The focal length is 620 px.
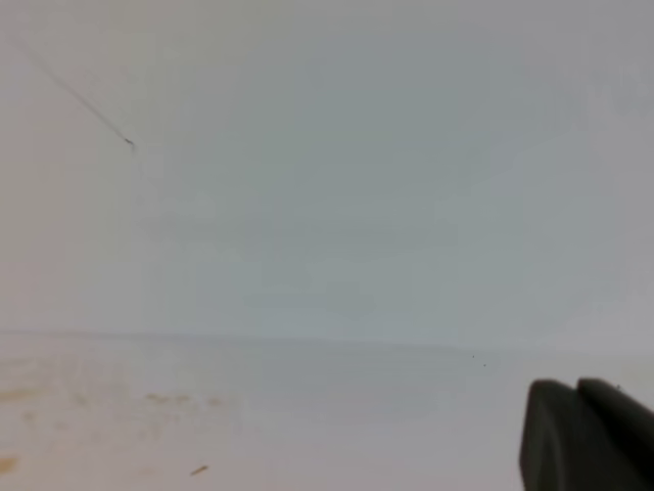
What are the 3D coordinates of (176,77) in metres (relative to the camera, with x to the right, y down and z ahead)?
(-0.122, -0.162, 0.545)

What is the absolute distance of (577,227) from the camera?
615 mm

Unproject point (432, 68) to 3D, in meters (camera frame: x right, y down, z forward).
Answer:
(0.103, -0.172, 0.549)

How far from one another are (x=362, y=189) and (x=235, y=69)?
161 millimetres

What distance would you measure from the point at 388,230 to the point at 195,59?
0.786 ft

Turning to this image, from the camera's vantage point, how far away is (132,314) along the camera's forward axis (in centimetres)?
63.6

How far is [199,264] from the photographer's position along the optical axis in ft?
2.033

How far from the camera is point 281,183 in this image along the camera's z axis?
590 mm

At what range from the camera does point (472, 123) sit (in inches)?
22.44

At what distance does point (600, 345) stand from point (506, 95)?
28.8 centimetres

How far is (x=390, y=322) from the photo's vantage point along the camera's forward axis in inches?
25.74

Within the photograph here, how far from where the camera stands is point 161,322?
25.31 inches

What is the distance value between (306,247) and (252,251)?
5.3cm

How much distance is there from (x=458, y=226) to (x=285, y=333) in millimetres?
208

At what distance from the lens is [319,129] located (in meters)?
0.572

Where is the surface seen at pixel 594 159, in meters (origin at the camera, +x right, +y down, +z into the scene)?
(0.259, -0.098, 0.585)

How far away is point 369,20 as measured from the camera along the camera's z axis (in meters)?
0.533

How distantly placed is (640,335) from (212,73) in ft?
1.657
